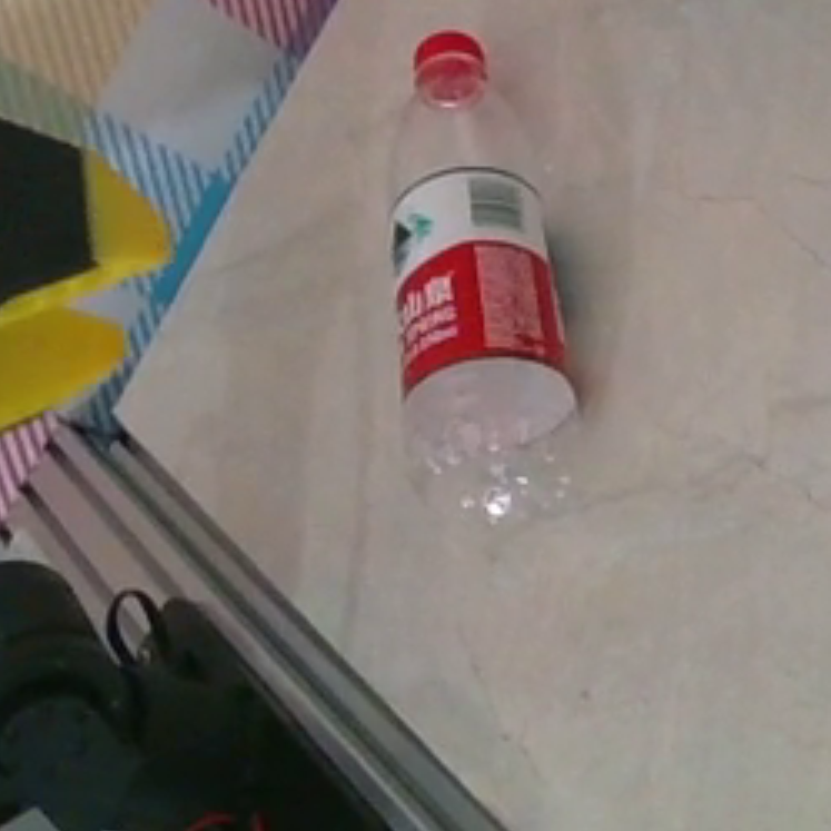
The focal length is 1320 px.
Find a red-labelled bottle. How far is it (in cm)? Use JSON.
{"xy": [482, 352], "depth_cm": 46.0}
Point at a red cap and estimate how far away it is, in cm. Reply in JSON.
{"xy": [452, 45], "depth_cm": 58.3}
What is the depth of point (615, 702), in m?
0.434
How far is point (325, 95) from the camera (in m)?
0.728
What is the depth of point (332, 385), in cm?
61.7
